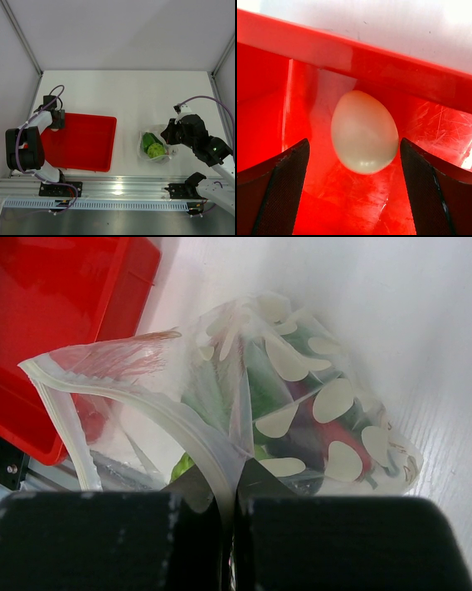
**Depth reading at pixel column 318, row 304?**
30.0 cm

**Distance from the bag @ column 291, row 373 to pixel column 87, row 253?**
29.1 cm

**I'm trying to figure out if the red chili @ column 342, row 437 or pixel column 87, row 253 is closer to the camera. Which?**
The red chili @ column 342, row 437

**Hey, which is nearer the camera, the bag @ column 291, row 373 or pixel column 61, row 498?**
Pixel column 61, row 498

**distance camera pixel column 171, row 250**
33.8 cm

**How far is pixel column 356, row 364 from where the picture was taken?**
29.3 cm

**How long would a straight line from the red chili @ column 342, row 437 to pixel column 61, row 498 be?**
26.2 cm

